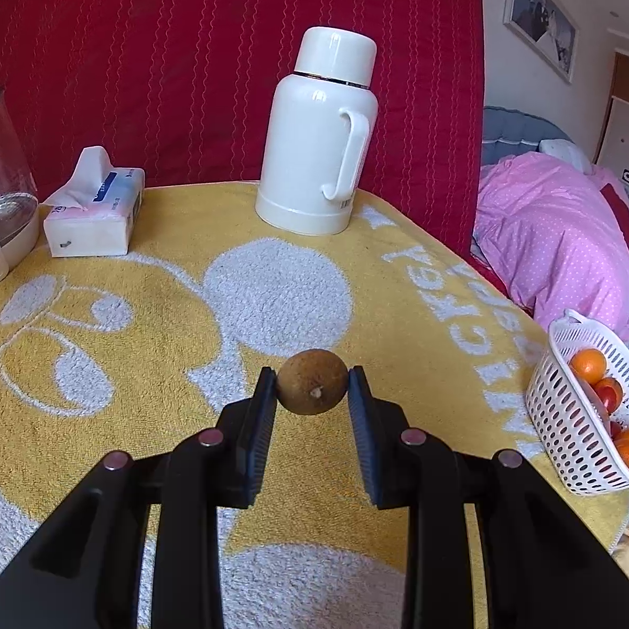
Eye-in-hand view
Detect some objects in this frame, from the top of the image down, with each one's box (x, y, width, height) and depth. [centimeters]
1. white thermos jug: [256, 27, 121, 208]; 29.7 cm
2. tissue pack: [44, 147, 101, 110]; 24.9 cm

